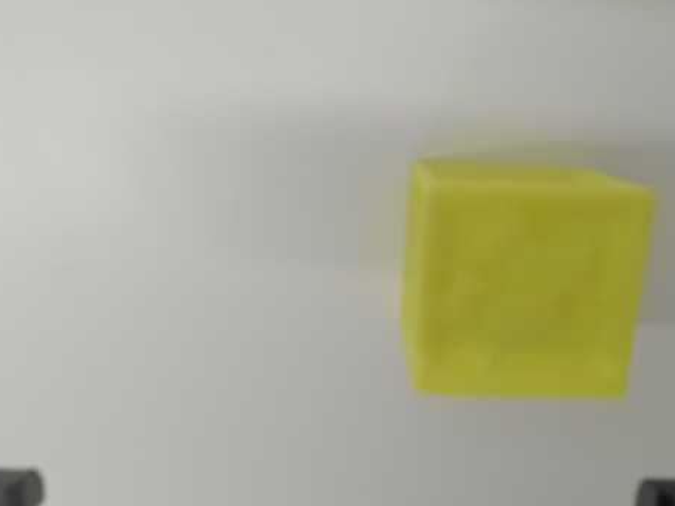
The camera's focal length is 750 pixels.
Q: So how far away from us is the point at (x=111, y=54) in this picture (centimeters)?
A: about 22.5 centimeters
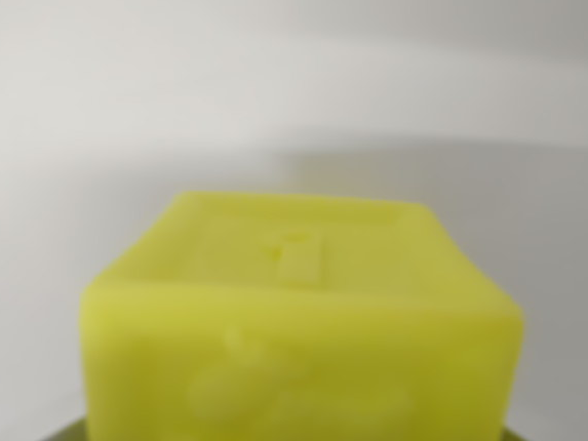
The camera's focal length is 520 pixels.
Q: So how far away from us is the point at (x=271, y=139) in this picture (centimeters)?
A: about 14.1 centimeters
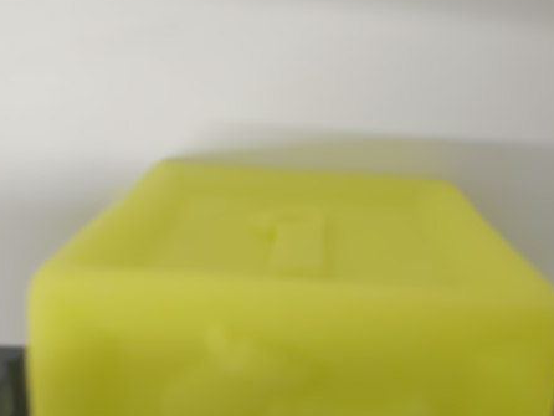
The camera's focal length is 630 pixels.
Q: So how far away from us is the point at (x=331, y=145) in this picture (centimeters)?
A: about 11.2 centimeters
